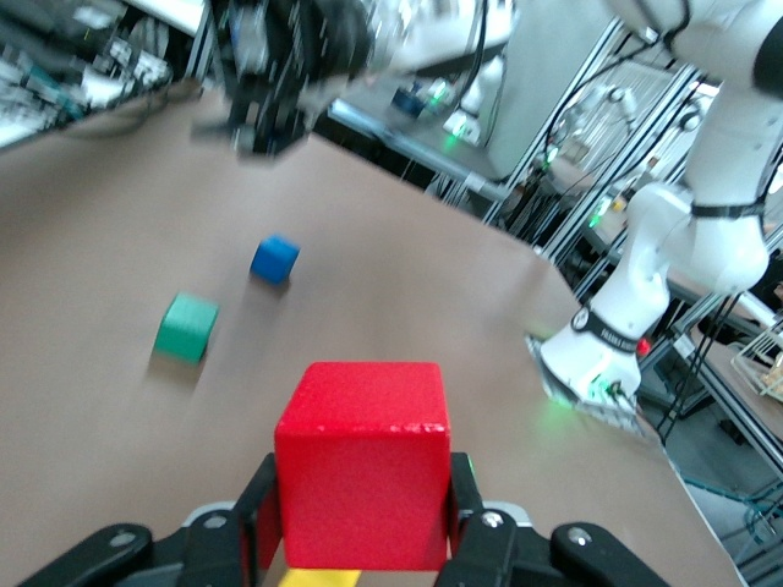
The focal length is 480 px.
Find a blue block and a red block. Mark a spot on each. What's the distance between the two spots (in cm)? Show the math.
Blue block: pixel (275, 256), depth ≈ 72.3 cm
Red block: pixel (362, 451), depth ≈ 13.3 cm
Gap across the image ≈ 20.4 cm
Depth gap = 72.3 - 13.3 = 59.0 cm
Straight-line distance = √(gap across the image² + depth gap²) = √(20.4² + 59.0²) = 62.4 cm
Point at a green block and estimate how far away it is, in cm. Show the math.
Location: (189, 321)
Opposite edges: (176, 355), (196, 297)
Apparent size = √((196 - 176)² + (355 - 297)²) = 61 px
Actual size ≈ 6.9 cm
Depth = focal length · actual size / apparent size = 480 · 6.9 / 61 = 54.3 cm
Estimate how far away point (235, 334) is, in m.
0.615
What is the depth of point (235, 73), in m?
0.335
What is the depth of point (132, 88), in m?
1.066
